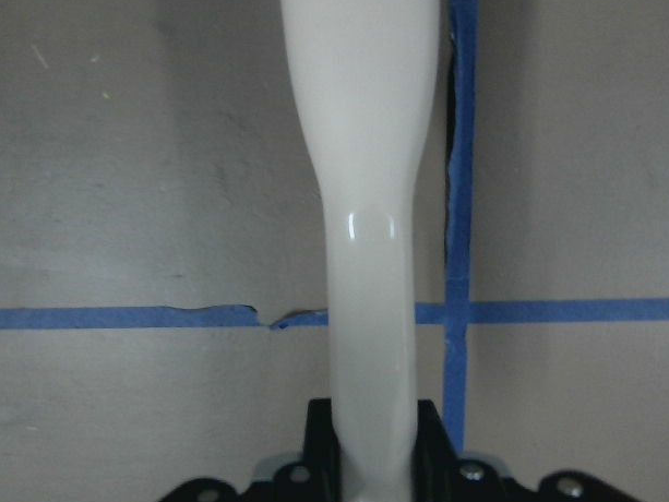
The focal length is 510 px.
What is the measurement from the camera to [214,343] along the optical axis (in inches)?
8.72

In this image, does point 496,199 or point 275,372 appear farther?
point 275,372

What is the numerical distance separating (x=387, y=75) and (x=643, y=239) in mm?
135

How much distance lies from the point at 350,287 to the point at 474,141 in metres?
0.091

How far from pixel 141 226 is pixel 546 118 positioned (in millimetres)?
163

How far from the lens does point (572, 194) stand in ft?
0.640

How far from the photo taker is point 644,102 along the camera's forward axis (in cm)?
18.4

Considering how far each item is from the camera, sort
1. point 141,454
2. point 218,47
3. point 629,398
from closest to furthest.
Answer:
point 218,47 → point 629,398 → point 141,454

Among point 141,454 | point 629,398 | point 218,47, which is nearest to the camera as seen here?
point 218,47

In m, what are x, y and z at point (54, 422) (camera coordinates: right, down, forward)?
(-0.132, 0.081, 0.238)

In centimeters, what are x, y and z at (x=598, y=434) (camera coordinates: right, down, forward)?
(11.8, 8.2, 22.7)

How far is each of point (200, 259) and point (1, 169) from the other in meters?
0.087

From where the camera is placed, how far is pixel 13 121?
0.196 meters

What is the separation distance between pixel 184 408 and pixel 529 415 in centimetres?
15.5

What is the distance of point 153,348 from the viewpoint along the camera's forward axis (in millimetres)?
224

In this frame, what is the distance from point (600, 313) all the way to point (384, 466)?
0.418 feet

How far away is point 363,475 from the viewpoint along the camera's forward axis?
0.133 metres

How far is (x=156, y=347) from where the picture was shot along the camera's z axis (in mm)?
223

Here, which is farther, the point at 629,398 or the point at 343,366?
the point at 629,398

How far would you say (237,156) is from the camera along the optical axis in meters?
0.197

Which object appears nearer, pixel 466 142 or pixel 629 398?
pixel 466 142

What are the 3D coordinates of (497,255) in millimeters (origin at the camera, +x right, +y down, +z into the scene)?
(65, 2, 204)

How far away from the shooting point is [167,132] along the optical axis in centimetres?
19.5
